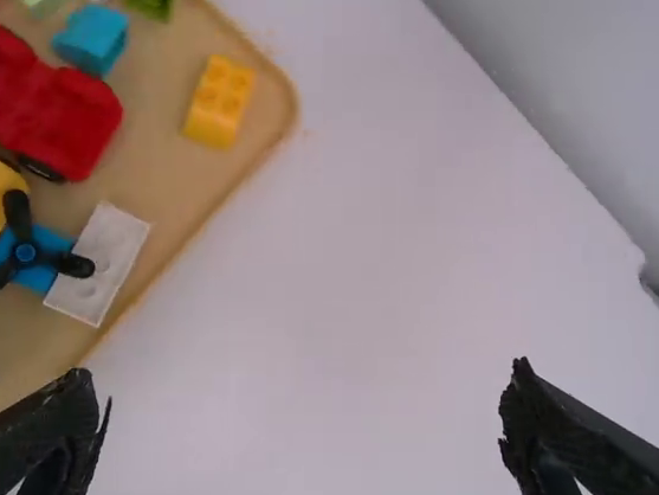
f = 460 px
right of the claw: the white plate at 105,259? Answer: no
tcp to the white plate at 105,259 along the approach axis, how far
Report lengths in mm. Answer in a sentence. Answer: The forward distance from the fingertips along the tool axis to the white plate at 105,259 is 156 millimetres.
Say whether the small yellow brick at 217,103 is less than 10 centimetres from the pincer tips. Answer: no
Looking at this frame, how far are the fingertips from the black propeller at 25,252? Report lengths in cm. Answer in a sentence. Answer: The separation between the fingertips and the black propeller at 25,252 measures 19.9 centimetres.
